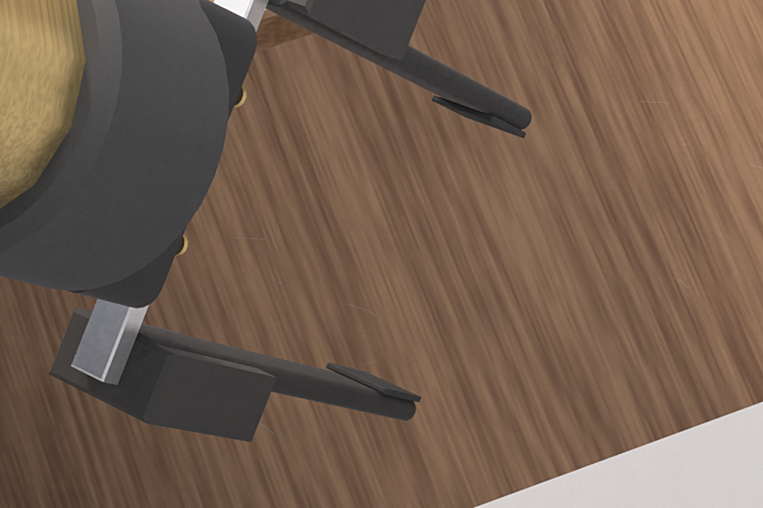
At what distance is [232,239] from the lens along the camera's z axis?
1.43 metres

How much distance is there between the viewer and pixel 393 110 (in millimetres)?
1467

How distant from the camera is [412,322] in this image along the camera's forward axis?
142.4 cm

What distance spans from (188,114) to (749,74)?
1.14 m

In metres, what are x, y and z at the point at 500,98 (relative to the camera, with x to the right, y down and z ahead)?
(0.030, -0.040, 0.539)

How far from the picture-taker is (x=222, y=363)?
1.544 ft

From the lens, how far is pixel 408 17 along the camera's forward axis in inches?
19.00

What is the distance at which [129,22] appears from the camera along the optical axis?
388 millimetres

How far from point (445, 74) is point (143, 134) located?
139 mm

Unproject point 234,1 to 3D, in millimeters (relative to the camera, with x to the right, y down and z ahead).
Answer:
(-31, -54, 453)

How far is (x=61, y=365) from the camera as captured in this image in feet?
1.53

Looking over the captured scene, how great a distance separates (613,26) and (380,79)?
0.564 feet

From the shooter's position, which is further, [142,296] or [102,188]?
[142,296]

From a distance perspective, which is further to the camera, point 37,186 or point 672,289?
point 672,289

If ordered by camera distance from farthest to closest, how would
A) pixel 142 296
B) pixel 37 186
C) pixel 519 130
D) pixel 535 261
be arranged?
pixel 535 261, pixel 519 130, pixel 142 296, pixel 37 186

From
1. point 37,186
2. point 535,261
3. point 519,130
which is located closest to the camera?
point 37,186

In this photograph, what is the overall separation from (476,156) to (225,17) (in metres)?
1.03

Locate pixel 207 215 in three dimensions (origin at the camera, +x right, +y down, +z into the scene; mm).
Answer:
(-118, -26, 1436)

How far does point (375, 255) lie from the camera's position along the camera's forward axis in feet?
4.71

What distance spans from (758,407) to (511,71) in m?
1.15

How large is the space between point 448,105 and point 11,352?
898 millimetres

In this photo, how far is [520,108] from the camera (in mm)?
550

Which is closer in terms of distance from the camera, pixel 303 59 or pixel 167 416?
pixel 167 416
